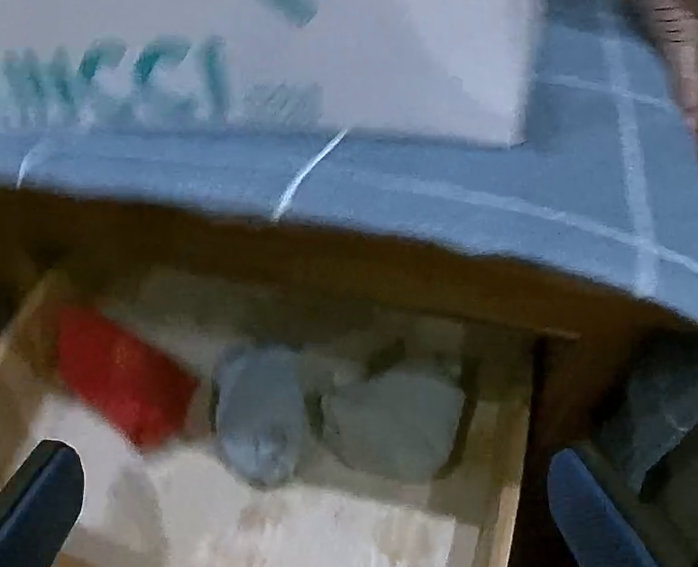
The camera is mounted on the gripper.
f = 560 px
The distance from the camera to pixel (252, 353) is 38.1 centimeters.
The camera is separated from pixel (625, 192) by 20.0 centimeters.
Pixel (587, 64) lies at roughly 28.1 centimeters from the camera.
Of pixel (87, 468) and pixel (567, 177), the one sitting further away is pixel (87, 468).
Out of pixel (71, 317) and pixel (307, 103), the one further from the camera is pixel (71, 317).
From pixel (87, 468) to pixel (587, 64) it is 42.7 centimeters.
